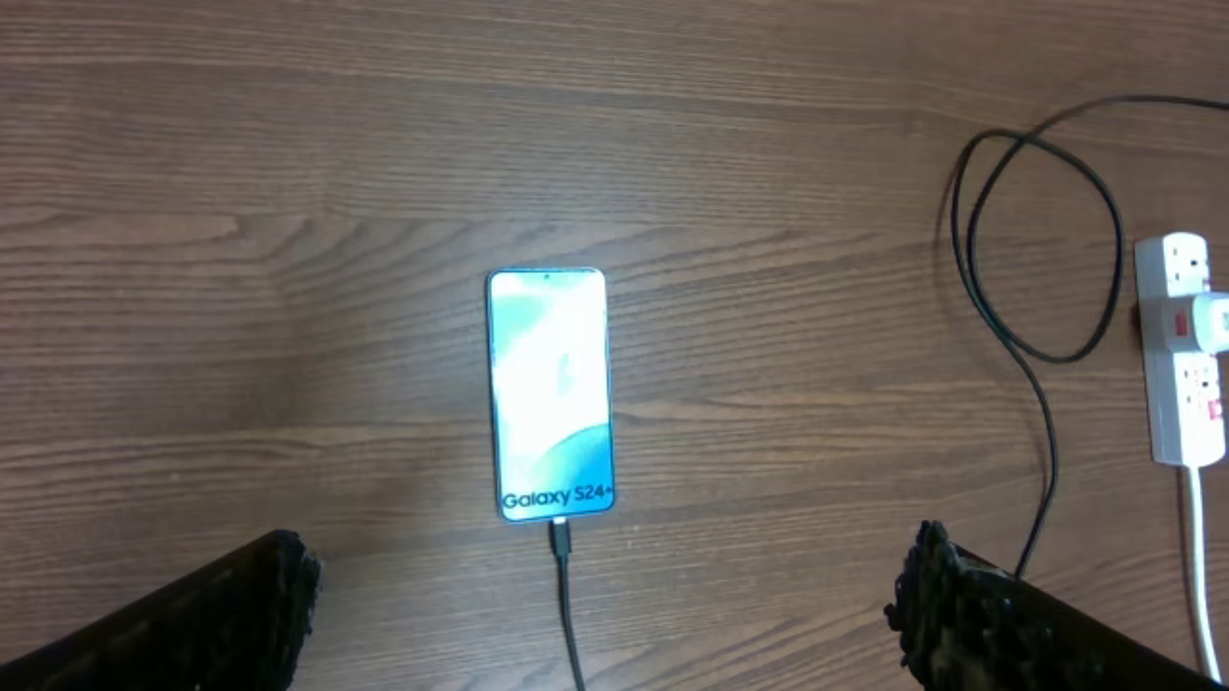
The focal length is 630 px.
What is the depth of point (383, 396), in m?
0.377
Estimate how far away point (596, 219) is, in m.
0.420
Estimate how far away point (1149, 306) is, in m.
0.556
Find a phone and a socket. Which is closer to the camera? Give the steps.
Phone: pixel (544, 300), depth ≈ 39.9 cm
Socket: pixel (1172, 258), depth ≈ 54.3 cm
Comparison: 39.9 < 54.3
Answer: phone
